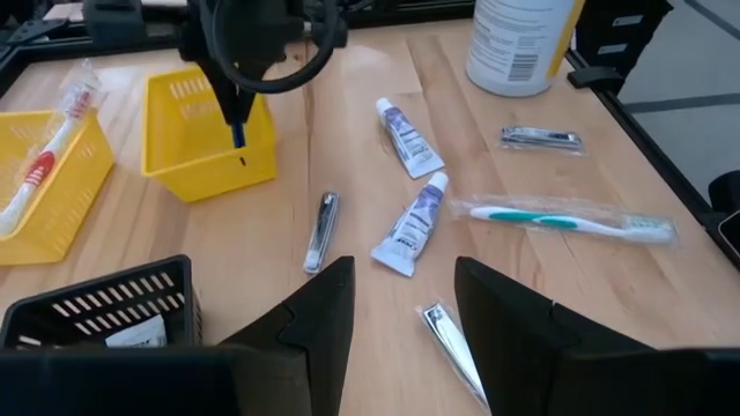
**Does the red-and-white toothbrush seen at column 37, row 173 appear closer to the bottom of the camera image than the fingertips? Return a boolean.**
false

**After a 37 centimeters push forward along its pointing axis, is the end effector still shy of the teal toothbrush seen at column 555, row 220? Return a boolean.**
false

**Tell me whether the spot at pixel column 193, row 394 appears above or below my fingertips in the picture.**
below

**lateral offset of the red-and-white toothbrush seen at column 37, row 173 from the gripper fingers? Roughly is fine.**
left by 31 centimeters

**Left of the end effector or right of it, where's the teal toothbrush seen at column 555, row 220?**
right

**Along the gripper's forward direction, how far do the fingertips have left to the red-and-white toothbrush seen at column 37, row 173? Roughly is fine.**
22 centimeters

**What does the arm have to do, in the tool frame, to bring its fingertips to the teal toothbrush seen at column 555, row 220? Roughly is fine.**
right by 14 centimeters, down by 6 centimeters, forward by 20 centimeters

